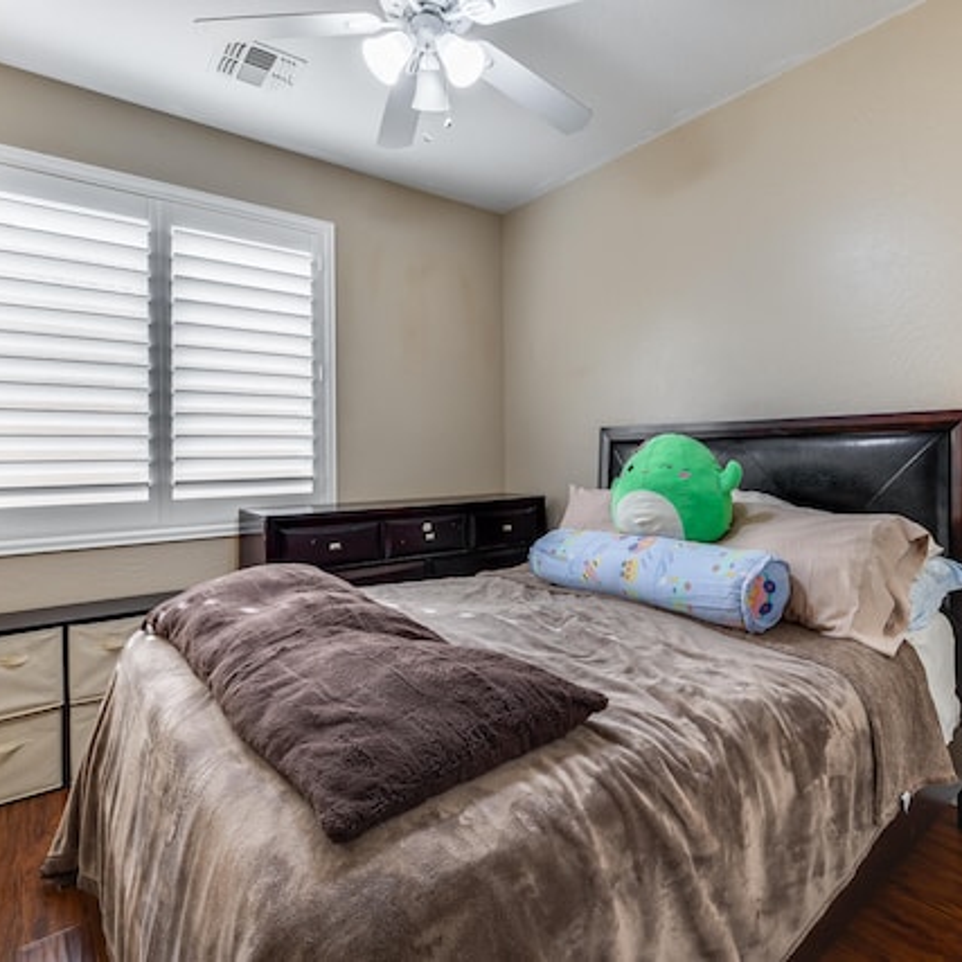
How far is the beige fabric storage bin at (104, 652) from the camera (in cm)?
236.9
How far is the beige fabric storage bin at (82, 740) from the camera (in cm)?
235.0
